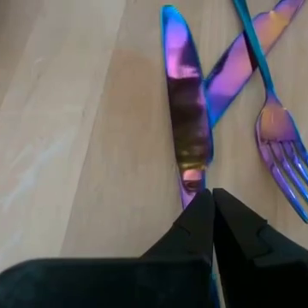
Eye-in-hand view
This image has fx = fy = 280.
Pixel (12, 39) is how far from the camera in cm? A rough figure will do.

16

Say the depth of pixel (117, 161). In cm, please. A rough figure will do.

13

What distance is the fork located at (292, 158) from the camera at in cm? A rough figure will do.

13

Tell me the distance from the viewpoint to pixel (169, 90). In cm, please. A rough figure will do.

15

